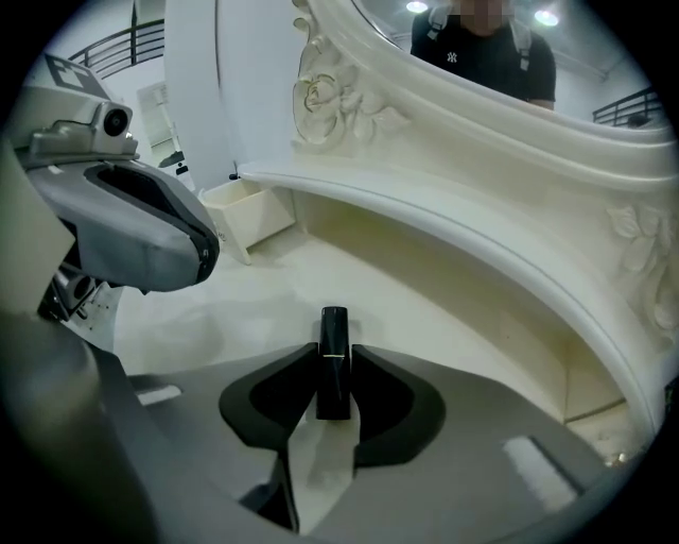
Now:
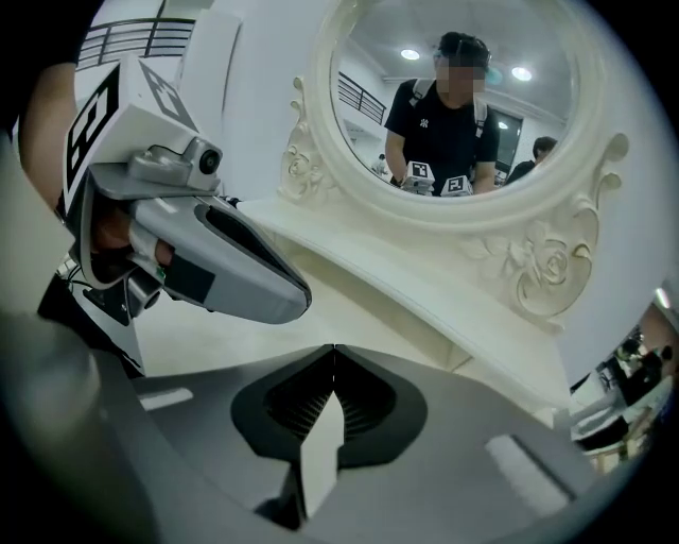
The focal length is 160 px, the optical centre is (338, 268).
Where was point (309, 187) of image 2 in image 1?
[340, 121]
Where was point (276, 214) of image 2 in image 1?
[291, 166]
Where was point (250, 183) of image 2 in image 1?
[262, 150]
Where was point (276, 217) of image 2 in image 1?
[290, 168]
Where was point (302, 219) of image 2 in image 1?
[336, 166]
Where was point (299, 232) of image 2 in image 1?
[336, 179]
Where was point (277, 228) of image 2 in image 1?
[291, 182]
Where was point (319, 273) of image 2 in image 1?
[375, 259]
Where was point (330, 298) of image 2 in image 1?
[403, 307]
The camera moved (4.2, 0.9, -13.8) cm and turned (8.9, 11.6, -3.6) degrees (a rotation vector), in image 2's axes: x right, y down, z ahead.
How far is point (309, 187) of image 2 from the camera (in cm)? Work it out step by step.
Same point in image 1: (340, 121)
Lens distortion: too large to triangulate
Estimated depth ≈ 34.7 cm
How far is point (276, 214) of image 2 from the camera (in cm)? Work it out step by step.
Same point in image 1: (291, 166)
Lens distortion: too large to triangulate
Estimated depth ≈ 32.8 cm
